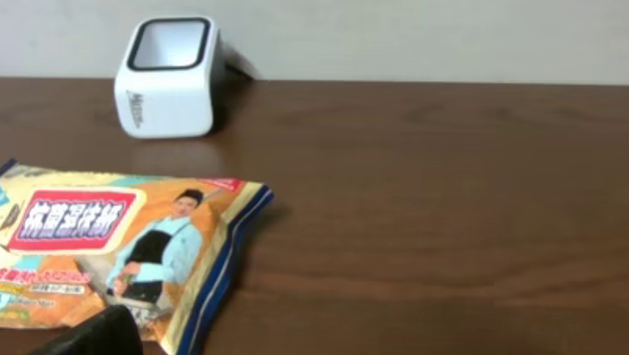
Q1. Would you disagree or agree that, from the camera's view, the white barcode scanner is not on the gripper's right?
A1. agree

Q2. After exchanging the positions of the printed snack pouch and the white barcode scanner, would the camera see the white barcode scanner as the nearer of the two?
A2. yes

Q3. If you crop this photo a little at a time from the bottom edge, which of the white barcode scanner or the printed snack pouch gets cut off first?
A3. the printed snack pouch

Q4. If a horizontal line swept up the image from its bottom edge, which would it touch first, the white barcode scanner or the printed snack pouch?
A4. the printed snack pouch

